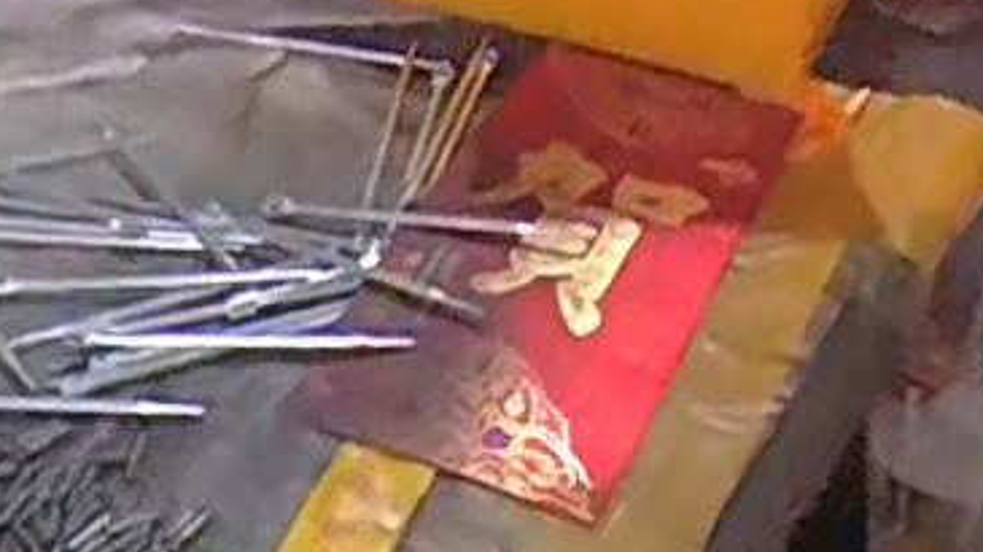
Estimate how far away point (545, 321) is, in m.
0.436
